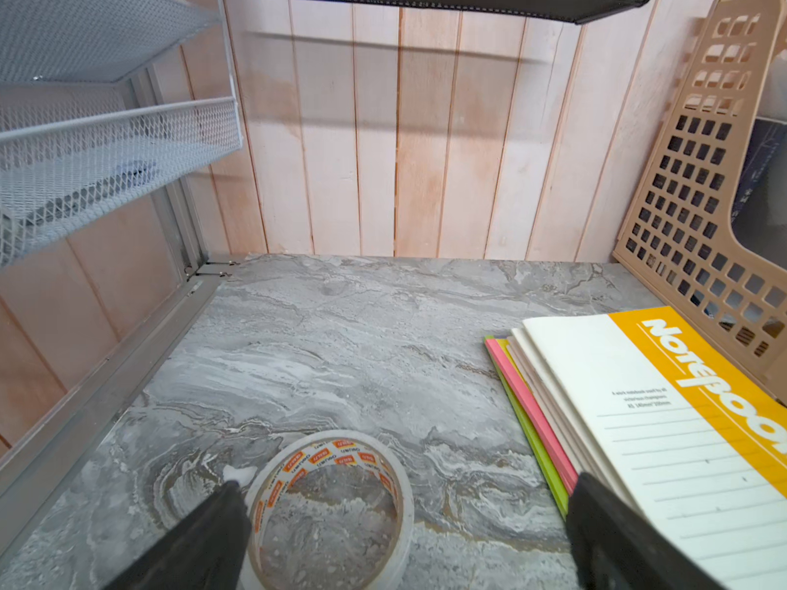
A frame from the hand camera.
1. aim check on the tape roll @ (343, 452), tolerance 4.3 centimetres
No.
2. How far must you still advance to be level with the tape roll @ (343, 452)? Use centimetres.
9 centimetres.
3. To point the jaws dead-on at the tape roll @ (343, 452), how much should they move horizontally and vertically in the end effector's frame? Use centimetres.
Left by 4 centimetres, down by 9 centimetres.
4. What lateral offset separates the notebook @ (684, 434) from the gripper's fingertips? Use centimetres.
Right by 17 centimetres.
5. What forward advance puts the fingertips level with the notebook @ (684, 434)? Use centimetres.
8 centimetres.
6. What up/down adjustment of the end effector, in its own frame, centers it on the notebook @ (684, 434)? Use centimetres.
Down by 7 centimetres.
